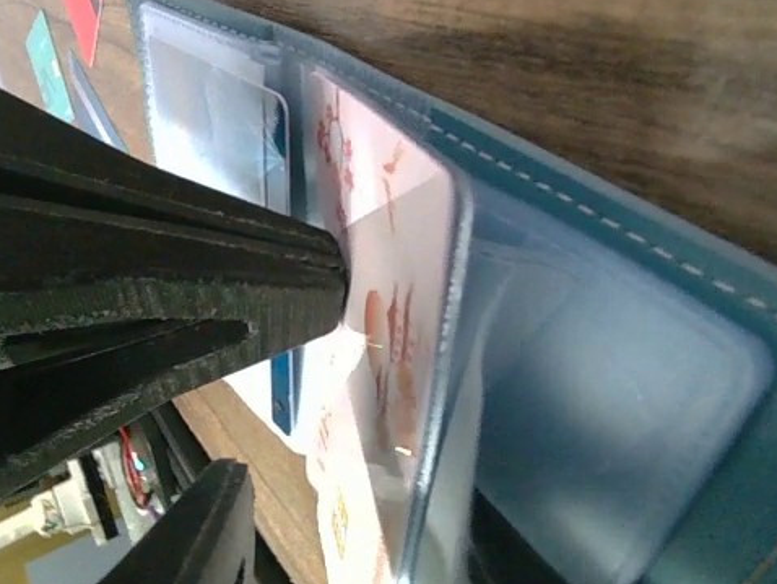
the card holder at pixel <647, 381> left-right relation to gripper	right
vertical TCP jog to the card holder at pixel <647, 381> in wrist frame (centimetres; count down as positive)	-3.4
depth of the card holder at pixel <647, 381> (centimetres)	6.4
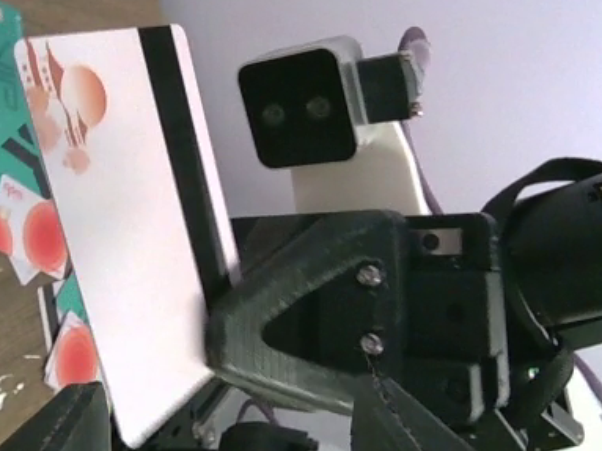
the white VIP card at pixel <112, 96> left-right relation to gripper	left
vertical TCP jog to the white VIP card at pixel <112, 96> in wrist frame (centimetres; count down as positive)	-3.5
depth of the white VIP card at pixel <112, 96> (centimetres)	13.2
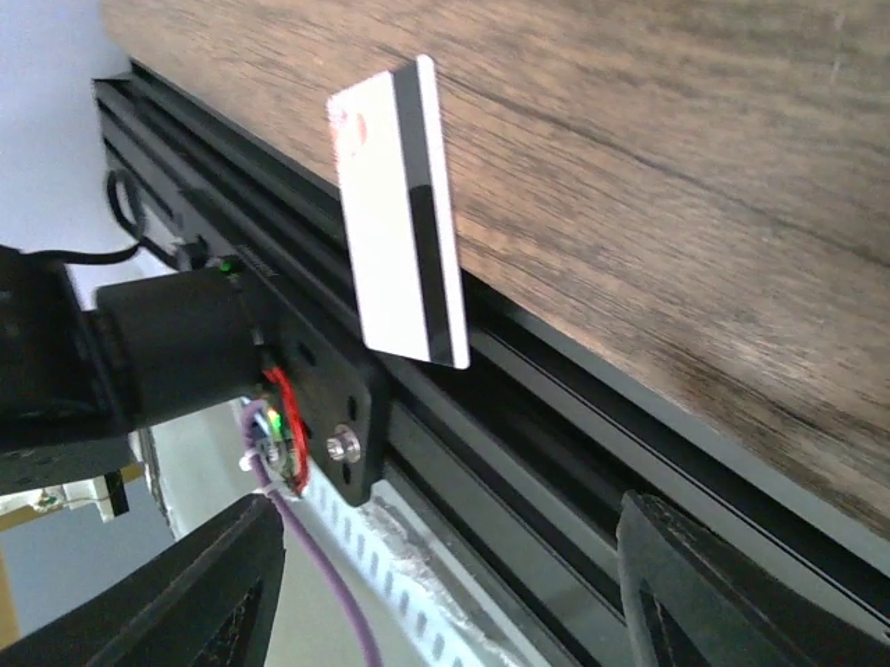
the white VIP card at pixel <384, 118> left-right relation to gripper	left
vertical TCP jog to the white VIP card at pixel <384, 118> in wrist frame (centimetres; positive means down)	-6.1
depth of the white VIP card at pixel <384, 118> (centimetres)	16.0
